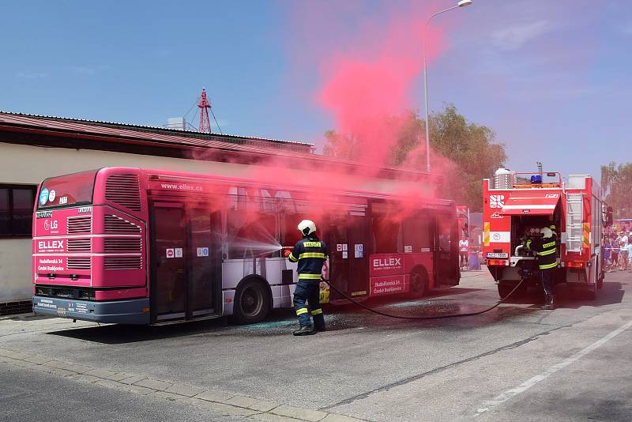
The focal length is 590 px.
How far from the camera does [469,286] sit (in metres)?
19.0

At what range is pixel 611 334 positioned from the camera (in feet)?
30.3

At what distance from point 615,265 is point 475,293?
48.8 feet

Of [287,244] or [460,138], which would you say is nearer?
[287,244]

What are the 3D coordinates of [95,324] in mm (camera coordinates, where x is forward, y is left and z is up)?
(11734, 4407, -2263)

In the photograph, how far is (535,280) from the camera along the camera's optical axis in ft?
47.3

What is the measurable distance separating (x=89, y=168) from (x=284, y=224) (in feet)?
18.8

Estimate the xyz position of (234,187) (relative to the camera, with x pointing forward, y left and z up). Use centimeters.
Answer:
(1110, 154, 44)

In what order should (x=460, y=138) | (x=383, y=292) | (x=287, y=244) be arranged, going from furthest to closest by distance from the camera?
(x=460, y=138) > (x=383, y=292) > (x=287, y=244)

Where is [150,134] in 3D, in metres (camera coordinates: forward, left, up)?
(18.05, 5.08, 2.34)

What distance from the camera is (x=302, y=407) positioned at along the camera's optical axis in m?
5.58

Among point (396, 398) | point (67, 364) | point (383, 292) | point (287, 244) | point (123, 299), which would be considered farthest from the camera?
point (383, 292)

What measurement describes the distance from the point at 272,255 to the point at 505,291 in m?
6.66

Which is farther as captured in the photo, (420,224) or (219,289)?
(420,224)

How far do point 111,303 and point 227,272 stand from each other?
2316 millimetres

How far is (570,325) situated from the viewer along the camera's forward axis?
10352mm

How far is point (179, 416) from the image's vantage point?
535 cm

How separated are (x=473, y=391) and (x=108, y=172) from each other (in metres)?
6.49

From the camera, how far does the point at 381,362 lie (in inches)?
294

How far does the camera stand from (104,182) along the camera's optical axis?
9.33 m

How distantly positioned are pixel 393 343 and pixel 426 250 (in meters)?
7.23

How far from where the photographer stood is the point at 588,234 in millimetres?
13164

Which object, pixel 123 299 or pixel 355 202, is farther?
pixel 355 202
